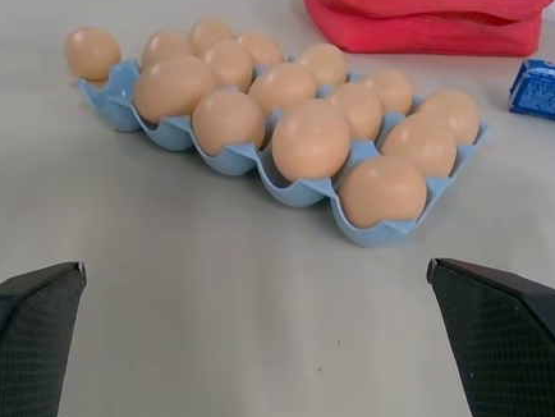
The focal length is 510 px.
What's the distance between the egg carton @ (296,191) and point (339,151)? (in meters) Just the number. 0.031
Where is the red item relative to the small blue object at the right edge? The red item is to the left of the small blue object, and a bit farther back.
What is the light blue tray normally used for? Holding eggs
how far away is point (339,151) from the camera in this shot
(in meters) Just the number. 0.271
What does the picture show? Brown eggs sit in a light blue tray on a pale surface, with a red item and a small blue item behind and dark gripper fingers at the edges.
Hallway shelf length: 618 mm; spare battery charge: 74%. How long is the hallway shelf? 618 mm
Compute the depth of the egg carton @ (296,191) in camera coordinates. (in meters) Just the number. 0.270
